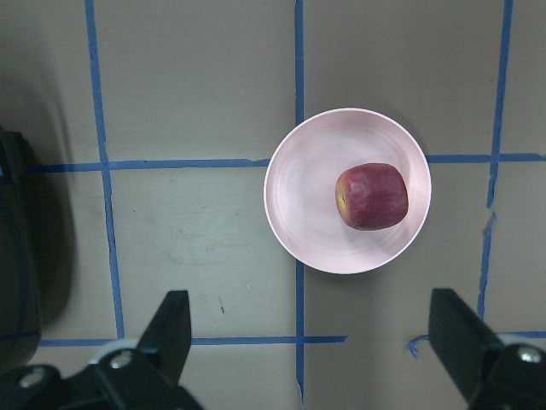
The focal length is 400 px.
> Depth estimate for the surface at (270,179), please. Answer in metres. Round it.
0.47
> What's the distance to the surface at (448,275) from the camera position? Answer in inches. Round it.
20
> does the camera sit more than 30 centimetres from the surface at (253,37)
yes
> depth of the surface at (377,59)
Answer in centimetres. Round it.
47
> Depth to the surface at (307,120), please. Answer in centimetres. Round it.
45
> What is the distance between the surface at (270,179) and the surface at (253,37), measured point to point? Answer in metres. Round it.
0.17
